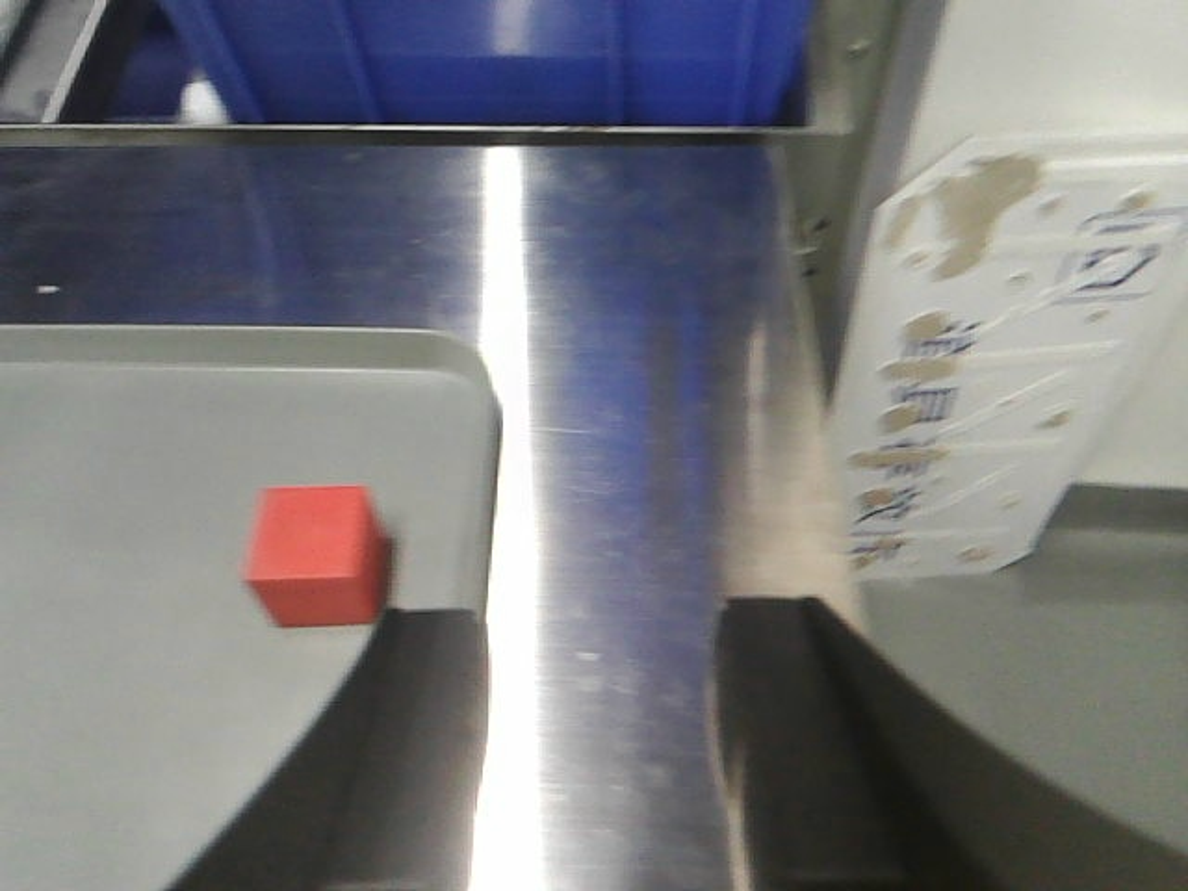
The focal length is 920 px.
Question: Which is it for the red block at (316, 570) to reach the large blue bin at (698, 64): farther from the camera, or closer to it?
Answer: farther

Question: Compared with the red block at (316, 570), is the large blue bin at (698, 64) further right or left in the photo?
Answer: right

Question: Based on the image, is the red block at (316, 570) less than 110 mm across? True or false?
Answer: true

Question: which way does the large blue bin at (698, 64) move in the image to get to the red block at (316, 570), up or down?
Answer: down

